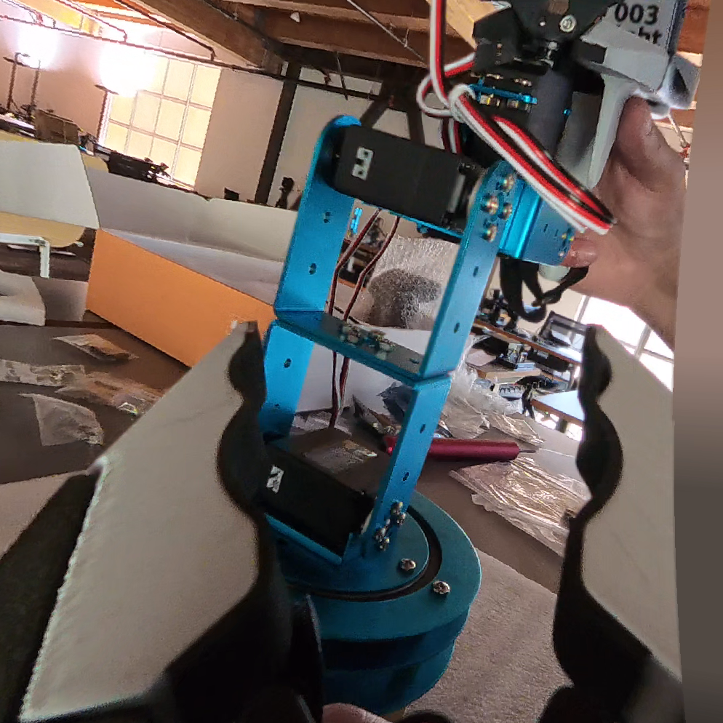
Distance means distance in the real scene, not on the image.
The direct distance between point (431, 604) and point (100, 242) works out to 57.1 centimetres.
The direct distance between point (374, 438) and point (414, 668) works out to 34.3 centimetres.
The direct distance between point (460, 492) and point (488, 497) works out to 2.3 centimetres.
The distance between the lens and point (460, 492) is 45.7 centimetres.
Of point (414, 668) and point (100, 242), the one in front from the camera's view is point (414, 668).
